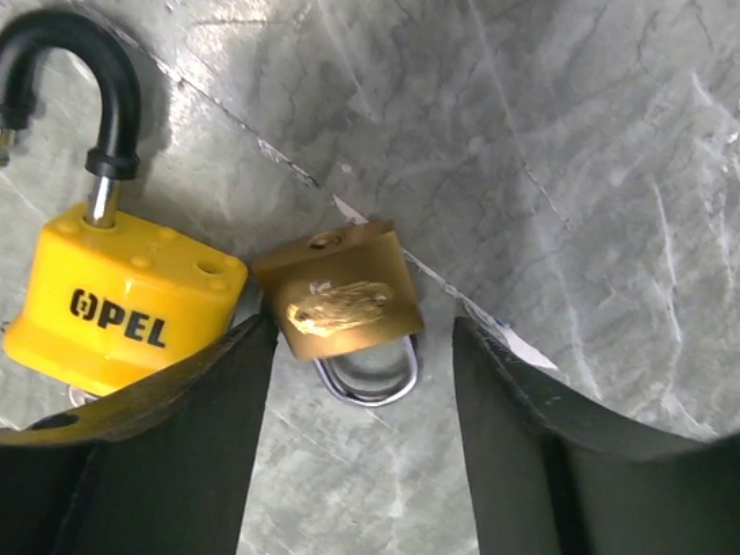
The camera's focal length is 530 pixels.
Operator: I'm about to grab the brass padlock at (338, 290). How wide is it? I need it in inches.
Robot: Approximately 1.4 in.
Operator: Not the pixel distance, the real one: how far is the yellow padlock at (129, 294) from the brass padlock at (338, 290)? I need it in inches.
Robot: They're about 1.9 in apart.
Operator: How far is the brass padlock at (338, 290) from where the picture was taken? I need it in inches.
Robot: Its depth is about 5.2 in.
